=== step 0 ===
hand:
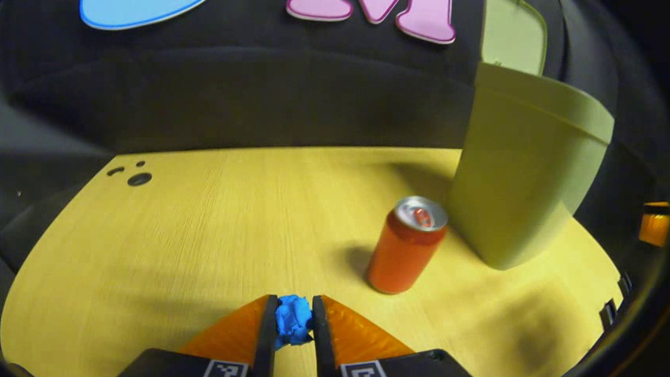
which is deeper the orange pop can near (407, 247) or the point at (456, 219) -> The point at (456, 219)
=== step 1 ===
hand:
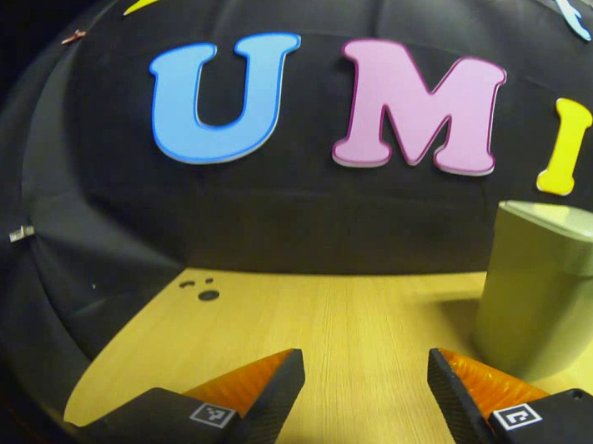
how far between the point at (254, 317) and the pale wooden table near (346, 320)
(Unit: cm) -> Around 19.2 centimeters
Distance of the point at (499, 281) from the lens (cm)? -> Around 30.7 centimeters
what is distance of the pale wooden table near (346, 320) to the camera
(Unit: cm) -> Around 50.2 centimeters
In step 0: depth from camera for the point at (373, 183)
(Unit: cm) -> Around 49.2 centimeters
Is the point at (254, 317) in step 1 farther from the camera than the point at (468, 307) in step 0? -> Yes
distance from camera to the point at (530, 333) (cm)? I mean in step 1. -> Around 21.1 centimeters
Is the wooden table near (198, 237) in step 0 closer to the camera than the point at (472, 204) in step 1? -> Yes
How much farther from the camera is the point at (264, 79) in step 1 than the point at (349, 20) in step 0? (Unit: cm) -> 9.9 centimeters
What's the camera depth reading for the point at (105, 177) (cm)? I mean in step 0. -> Around 38.1 centimeters
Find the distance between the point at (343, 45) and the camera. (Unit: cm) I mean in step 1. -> Around 42.2 centimeters
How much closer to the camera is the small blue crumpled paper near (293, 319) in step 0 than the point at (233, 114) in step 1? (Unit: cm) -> 38.6 centimeters
